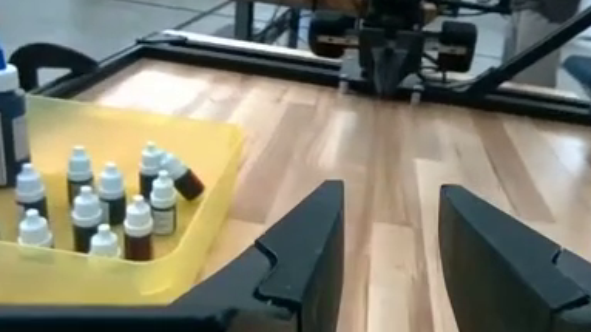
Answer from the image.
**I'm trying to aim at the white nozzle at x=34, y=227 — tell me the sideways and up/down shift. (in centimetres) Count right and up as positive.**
[-20.0, -10.3]

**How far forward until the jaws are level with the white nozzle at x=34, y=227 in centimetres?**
15.6

